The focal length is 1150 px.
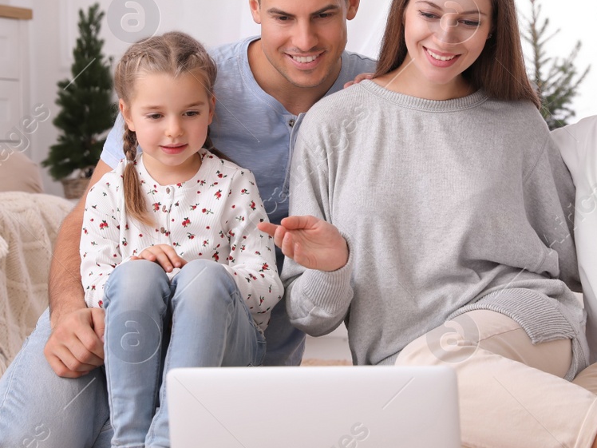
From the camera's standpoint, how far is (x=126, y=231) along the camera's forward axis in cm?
156

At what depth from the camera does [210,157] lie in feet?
5.24

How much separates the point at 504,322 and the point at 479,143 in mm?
264

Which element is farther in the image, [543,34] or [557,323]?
[543,34]

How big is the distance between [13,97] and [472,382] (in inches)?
117

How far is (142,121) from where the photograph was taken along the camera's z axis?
1.54 metres

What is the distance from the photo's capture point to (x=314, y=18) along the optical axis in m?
1.61

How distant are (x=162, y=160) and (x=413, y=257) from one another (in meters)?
0.36

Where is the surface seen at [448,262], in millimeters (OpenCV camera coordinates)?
(194, 49, 1503)

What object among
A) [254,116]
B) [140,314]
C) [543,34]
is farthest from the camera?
[543,34]

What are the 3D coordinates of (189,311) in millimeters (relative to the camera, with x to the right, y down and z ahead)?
(-129, 103, 1371)

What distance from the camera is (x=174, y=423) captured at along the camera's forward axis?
1.05 metres

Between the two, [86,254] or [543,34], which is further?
[543,34]

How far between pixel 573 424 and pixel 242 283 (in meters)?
0.45

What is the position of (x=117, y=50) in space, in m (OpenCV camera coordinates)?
(-0.66, -0.64, 4.21)

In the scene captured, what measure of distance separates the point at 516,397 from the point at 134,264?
48 cm

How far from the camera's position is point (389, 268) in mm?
1513

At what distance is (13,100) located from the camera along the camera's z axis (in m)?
4.00

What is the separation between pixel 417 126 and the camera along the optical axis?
1580 mm

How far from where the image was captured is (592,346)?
1.62 metres

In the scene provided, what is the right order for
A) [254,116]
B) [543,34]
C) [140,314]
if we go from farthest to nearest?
[543,34] → [254,116] → [140,314]

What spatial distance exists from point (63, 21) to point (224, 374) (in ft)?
11.8

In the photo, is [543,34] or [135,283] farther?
[543,34]
